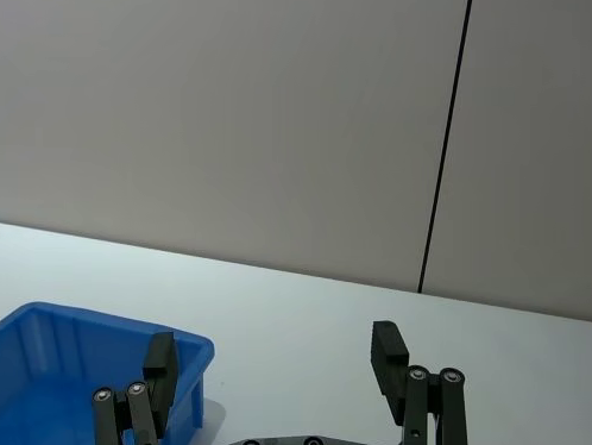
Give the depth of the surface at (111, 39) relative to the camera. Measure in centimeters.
Depth: 53.7 cm.
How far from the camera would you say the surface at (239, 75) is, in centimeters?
Depth: 52.0 cm.
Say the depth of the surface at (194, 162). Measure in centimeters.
The camera is 56.7 cm from the surface at (194, 162).
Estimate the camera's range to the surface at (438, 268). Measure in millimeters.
The camera is 551 mm from the surface at (438, 268).
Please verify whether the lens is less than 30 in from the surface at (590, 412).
yes
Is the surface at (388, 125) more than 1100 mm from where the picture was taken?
no
